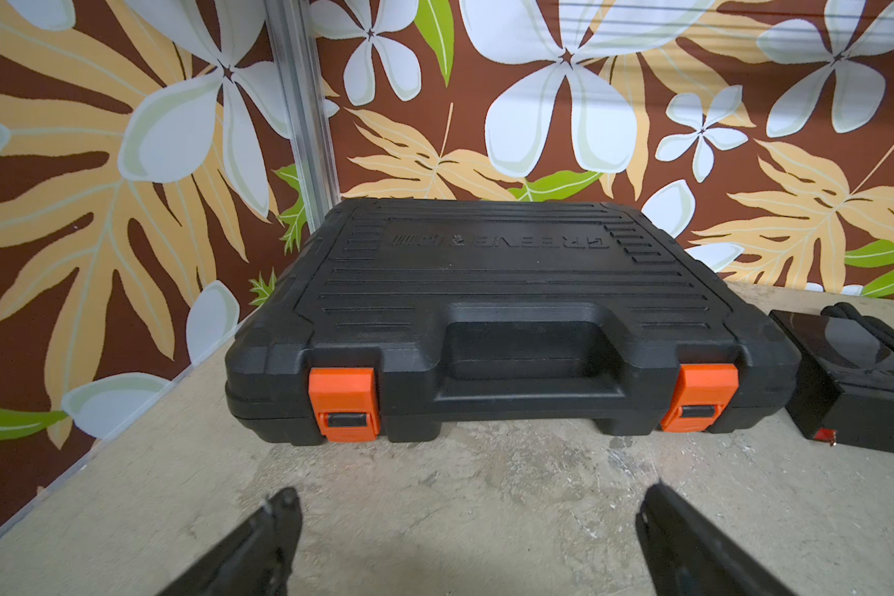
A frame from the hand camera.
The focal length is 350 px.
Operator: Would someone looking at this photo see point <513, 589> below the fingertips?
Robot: Yes.
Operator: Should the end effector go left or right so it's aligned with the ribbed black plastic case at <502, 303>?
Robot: Looks like right.
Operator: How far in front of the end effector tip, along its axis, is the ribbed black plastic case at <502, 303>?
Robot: Estimated 157 millimetres.
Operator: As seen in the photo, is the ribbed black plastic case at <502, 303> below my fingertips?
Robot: No.
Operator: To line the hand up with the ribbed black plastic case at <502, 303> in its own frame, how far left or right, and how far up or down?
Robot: Go 17 millimetres right and 20 millimetres down.
